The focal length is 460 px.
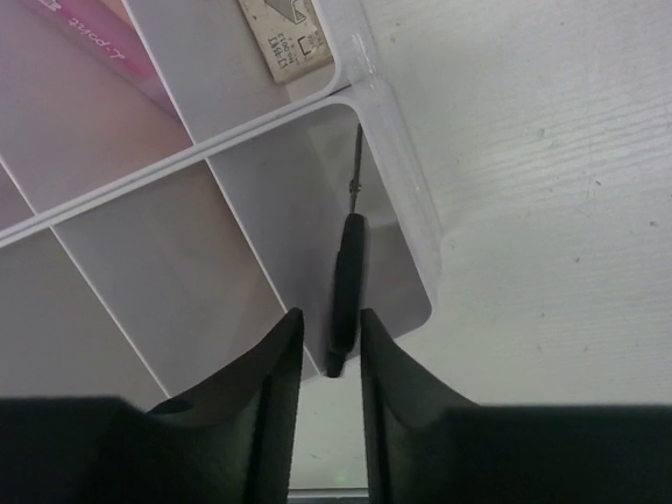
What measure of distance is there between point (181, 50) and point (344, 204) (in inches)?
4.45

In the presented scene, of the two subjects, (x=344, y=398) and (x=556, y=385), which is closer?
(x=556, y=385)

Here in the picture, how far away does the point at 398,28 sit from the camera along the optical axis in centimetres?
19.9

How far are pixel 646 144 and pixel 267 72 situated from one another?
169mm

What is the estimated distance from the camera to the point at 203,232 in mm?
207

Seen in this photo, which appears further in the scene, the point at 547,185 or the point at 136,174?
the point at 547,185

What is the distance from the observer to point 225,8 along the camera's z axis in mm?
182

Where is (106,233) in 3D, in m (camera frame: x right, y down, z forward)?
(-0.081, -0.006, 0.162)

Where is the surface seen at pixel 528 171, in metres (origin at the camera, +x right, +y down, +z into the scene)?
(0.090, -0.038, 0.211)

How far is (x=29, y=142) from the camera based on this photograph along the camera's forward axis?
146 millimetres

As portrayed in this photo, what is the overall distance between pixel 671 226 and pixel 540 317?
0.075m

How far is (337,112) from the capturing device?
0.218m

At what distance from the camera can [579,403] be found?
259 mm

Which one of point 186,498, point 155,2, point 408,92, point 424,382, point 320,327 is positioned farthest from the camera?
point 408,92

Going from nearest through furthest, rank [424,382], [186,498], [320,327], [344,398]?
[186,498], [424,382], [320,327], [344,398]

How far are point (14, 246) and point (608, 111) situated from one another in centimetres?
24.7

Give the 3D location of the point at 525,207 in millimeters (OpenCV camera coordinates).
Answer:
(93, -22, 218)

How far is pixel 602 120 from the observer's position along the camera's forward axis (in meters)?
0.193

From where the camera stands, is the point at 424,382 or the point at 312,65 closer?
the point at 424,382

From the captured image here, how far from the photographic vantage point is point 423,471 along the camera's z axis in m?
0.051

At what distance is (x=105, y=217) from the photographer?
6.40 inches

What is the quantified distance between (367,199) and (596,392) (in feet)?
0.568

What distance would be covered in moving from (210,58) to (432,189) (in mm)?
119
